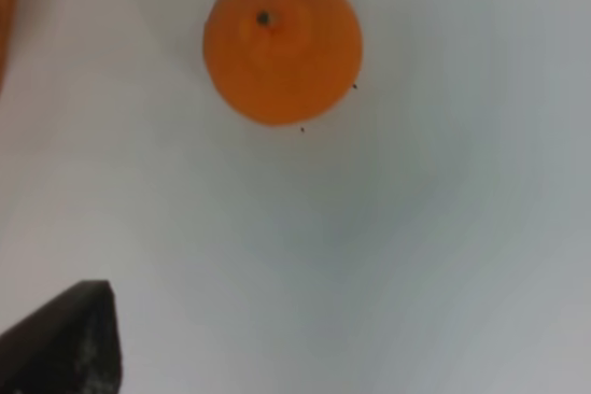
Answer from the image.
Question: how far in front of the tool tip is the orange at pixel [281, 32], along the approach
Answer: 21.1cm ahead.

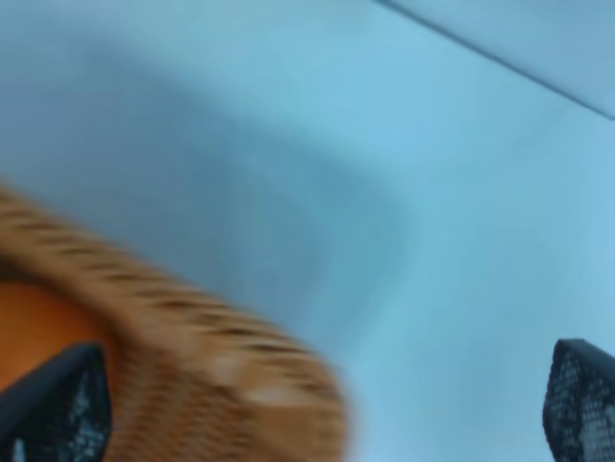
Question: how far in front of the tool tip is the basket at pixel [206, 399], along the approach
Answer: 14.7cm ahead.

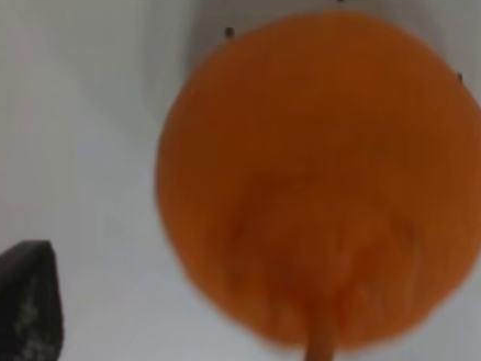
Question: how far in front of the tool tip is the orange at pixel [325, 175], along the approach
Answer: 2.5cm ahead.

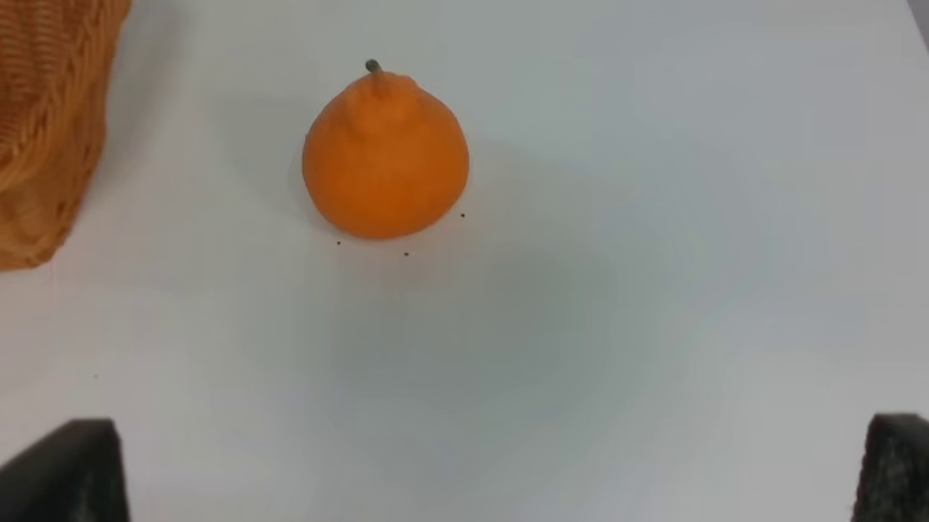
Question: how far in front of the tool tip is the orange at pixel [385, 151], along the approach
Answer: 33.3cm ahead.

